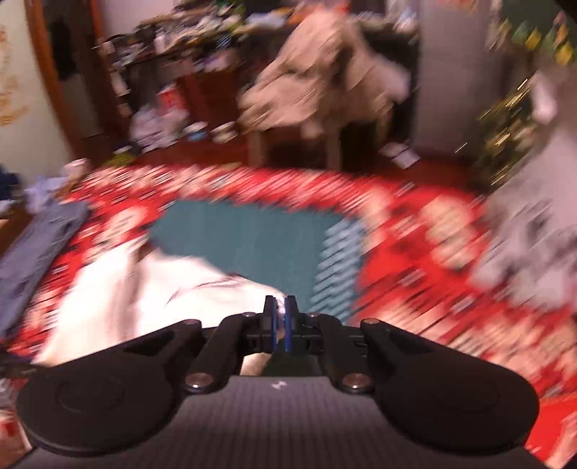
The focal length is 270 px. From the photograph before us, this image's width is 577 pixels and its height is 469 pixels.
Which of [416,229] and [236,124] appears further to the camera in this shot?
[236,124]

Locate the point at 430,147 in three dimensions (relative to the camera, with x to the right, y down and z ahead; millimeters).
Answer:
(804, -493, 1216)

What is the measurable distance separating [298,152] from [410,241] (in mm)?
1226

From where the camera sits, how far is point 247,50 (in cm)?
130.9

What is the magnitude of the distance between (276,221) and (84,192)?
451mm

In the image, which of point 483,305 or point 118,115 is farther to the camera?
point 118,115

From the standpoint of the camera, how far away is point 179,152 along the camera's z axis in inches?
63.44

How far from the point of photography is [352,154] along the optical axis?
133.1 centimetres

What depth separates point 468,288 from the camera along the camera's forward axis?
0.776 ft

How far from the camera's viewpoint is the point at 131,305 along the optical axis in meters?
0.23

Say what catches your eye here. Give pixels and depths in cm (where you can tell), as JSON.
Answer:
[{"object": "white vest", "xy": [137, 285]}, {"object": "chair", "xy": [325, 83], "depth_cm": 75.7}, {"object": "green cutting mat", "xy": [249, 238], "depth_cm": 32.0}]

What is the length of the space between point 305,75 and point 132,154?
4.930 ft

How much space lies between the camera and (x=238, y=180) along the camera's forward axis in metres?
0.41

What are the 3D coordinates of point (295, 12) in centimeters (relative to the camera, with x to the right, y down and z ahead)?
(7.0, -117.5, 100.7)

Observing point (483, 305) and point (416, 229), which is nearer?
point (483, 305)

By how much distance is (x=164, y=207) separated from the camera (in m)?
0.38

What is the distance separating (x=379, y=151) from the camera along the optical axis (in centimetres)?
133.8

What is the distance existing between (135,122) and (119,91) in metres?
0.32
